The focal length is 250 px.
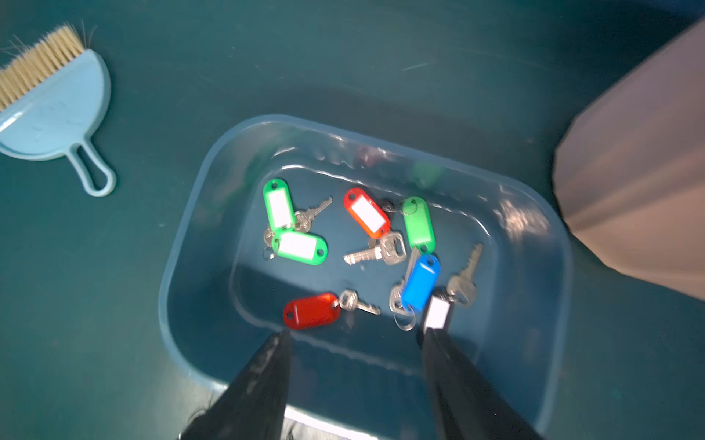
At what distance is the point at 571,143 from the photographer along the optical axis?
20.7 cm

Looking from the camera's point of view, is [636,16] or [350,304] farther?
[636,16]

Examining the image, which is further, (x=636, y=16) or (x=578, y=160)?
(x=636, y=16)

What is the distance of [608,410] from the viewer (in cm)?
20.6

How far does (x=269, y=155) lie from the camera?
0.206 m

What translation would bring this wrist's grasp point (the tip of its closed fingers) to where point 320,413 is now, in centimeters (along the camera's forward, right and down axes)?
(5.4, -2.3, 6.2)

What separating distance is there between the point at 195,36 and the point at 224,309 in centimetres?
25.0

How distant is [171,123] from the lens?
237 mm

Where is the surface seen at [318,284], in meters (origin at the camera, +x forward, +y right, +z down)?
(0.218, -0.029, 0.058)

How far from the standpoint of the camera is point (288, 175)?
23.0cm

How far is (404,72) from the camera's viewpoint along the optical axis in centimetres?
24.4

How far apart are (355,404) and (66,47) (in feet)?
1.295

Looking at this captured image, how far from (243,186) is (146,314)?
137 mm

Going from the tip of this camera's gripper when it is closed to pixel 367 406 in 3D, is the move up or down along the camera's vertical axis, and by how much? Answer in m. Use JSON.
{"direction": "down", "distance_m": 0.070}

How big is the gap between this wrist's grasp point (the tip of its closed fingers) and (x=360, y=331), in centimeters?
12.7

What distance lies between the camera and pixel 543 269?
16.8cm

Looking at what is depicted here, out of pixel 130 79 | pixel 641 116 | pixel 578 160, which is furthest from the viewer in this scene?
pixel 130 79

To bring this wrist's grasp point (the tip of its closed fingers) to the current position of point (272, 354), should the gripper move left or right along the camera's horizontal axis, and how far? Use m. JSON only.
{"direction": "left", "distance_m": 0.030}

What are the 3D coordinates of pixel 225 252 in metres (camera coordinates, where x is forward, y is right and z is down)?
(0.206, -0.105, 0.031)

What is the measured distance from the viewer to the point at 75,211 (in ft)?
0.742

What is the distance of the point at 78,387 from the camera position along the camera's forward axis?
0.208 m

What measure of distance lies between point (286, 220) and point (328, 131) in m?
0.084

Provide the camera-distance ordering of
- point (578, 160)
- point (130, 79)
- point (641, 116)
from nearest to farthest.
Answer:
point (641, 116) < point (578, 160) < point (130, 79)

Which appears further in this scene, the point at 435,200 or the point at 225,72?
the point at 225,72

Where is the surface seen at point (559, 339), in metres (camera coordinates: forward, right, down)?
(0.153, 0.129, 0.073)

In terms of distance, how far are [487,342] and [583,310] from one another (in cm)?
9.4

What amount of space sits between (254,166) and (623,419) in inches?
14.37
